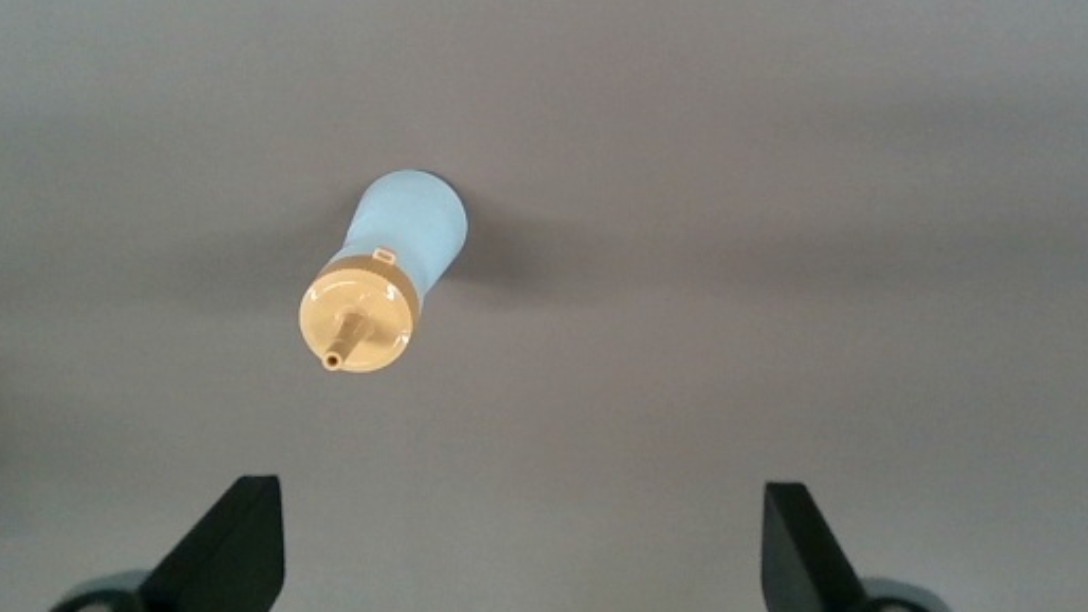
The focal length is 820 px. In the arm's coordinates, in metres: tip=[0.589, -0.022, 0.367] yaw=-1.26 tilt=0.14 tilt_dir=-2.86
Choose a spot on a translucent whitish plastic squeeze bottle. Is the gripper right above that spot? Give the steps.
Translucent whitish plastic squeeze bottle: at (405, 234)
Spot straight below the gripper: (562, 145)
Gap right in the image ≈ -0.081 m
Gap up in the image ≈ -0.027 m
Image right, in the arm's axes = (cos(yaw), sin(yaw)) = (cos(-1.26), sin(-1.26)) = (0.306, -0.952)
Image up, in the arm's axes = (-sin(yaw), cos(yaw)) = (0.952, 0.306)
Move = gap right × image right + gap up × image up = -0.081 × (0.306, -0.952) + (-0.027) × (0.952, 0.306) = (-0.050, 0.069) m
Goal = tip + move = (0.589, -0.022) + (-0.050, 0.069) = (0.539, 0.047) m
Length of the move = √((-0.050)² + 0.069²) = 0.085 m
Lined up (within 0.02 m)? 0.085 ≥ 0.02, so no
